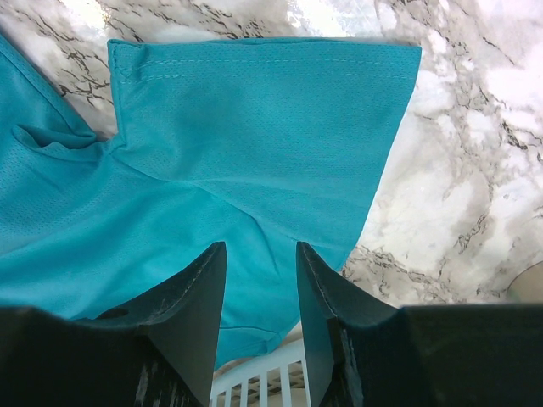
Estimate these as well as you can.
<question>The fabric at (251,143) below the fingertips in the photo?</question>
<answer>no</answer>
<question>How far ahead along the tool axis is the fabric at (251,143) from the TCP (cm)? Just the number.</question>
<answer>6.5</answer>
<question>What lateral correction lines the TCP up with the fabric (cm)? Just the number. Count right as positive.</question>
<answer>-0.6</answer>
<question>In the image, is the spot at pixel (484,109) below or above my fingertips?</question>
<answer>above</answer>
